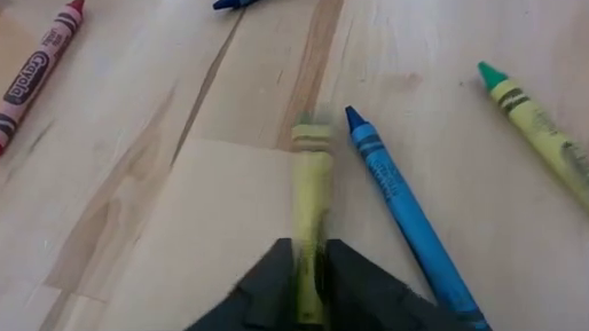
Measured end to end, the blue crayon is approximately 7.3 centimeters.
